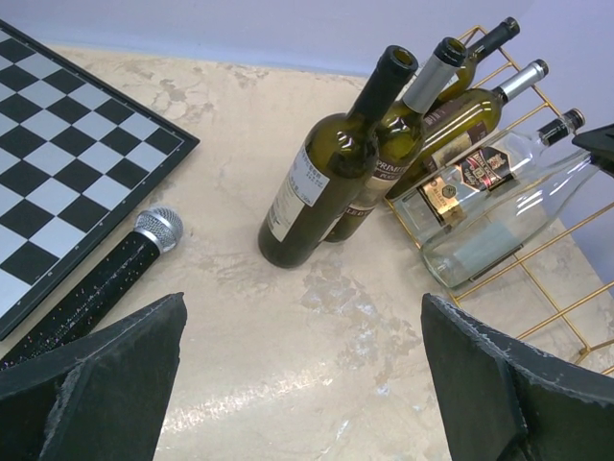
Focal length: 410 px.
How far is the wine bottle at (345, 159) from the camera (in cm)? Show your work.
Actual span ≈ 7.0 cm
Endpoints: (305, 138), (371, 173)
Apparent span = √((371 - 305)² + (173 - 138)²) = 75 px
Distance = focal length · actual span / apparent span = 410 · 7.0 / 75 = 38.3 cm
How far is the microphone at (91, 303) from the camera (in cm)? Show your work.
Actual span ≈ 3.8 cm
Endpoints: (75, 287), (104, 316)
Apparent span = √((104 - 75)² + (316 - 287)²) = 41 px
Distance = focal length · actual span / apparent span = 410 · 3.8 / 41 = 38.0 cm
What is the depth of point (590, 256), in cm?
81.8
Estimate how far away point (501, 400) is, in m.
0.091
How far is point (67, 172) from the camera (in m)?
0.450
